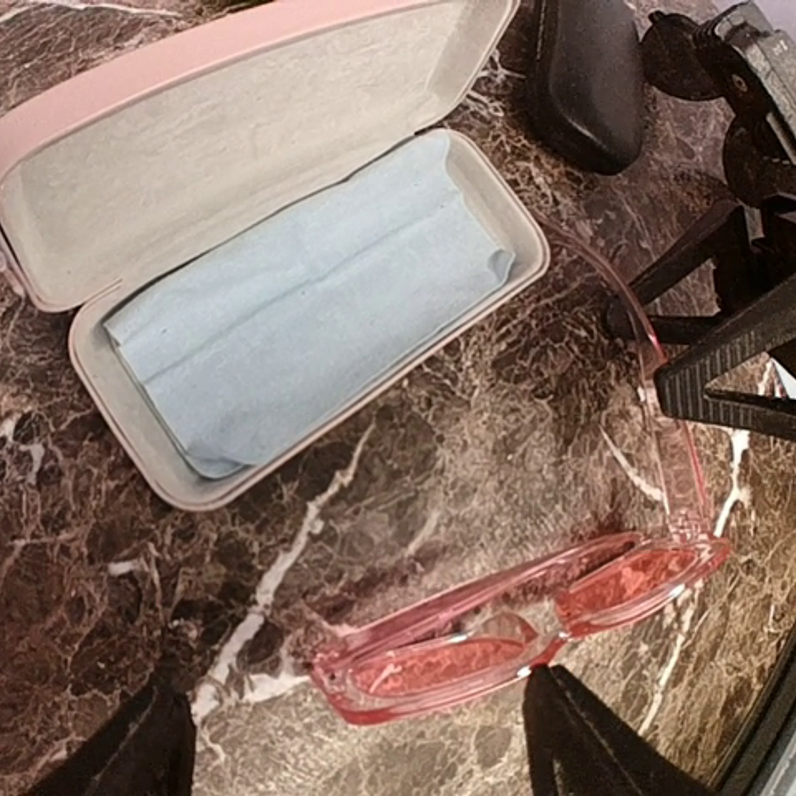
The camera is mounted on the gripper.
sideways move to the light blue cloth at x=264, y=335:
Left: 28 mm
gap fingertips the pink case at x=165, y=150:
135 mm
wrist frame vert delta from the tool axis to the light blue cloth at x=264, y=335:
Up: 35 mm
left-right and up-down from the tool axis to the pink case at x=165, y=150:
Left: 50 mm, up: 92 mm
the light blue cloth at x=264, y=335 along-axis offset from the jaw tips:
101 mm
